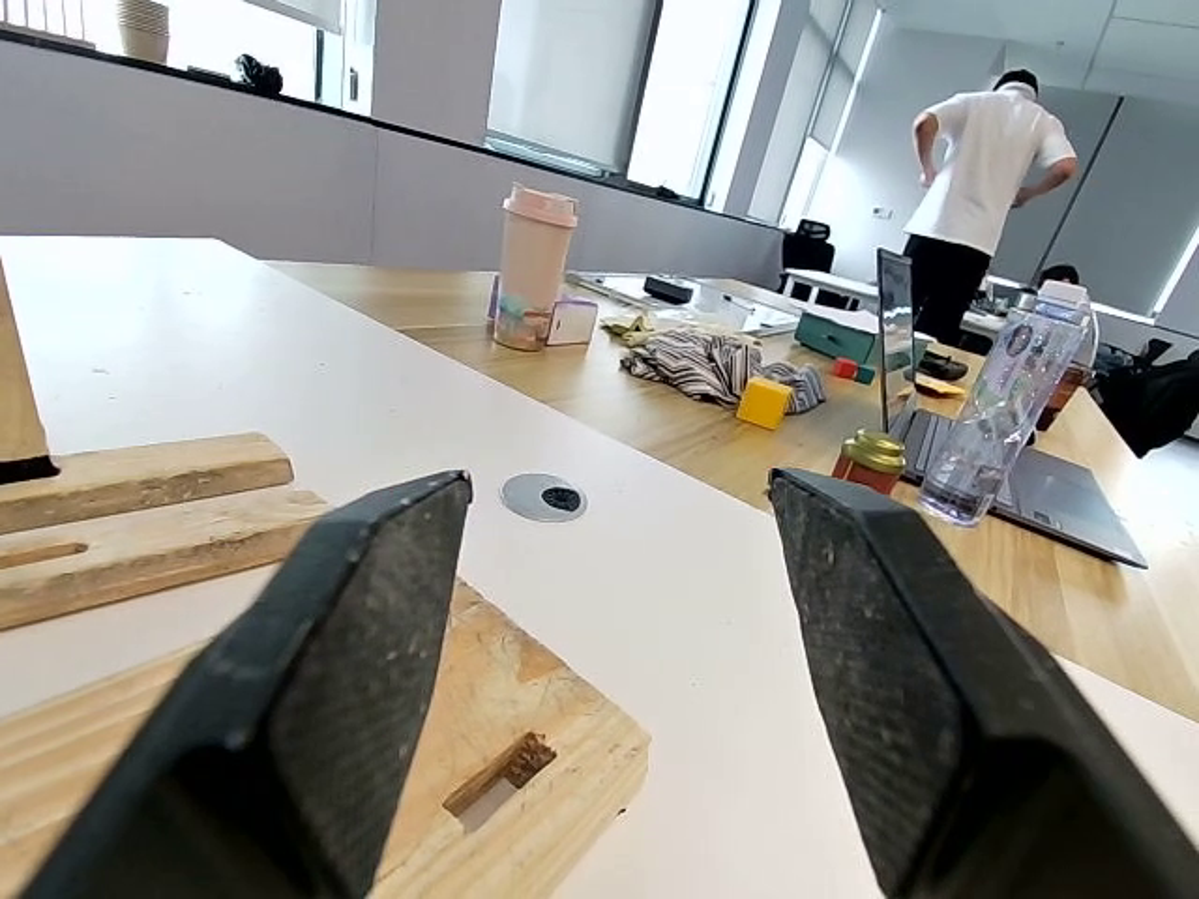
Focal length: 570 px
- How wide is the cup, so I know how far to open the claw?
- Approx. 74 millimetres
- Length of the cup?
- Approx. 184 millimetres
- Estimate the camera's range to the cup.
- Approx. 682 millimetres
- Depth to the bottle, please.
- Approx. 507 millimetres
